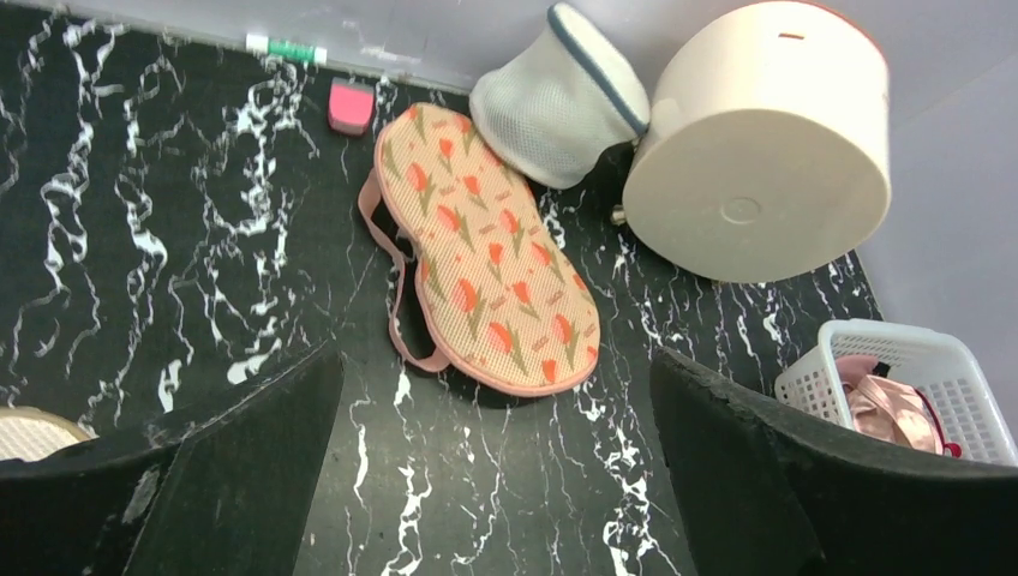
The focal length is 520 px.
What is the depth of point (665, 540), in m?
0.487
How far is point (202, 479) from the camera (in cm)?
8.1
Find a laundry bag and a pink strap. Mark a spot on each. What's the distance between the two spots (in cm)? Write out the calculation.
Laundry bag: at (560, 105), depth ≈ 49.8 cm
Pink strap: at (436, 363), depth ≈ 44.8 cm
Difference in the image plane ≈ 26.6 cm
Depth difference = 49.8 - 44.8 = 5.0 cm
Distance = √(difference in the image plane² + depth difference²) = √(26.6² + 5.0²) = 27.1 cm
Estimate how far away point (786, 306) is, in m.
0.685
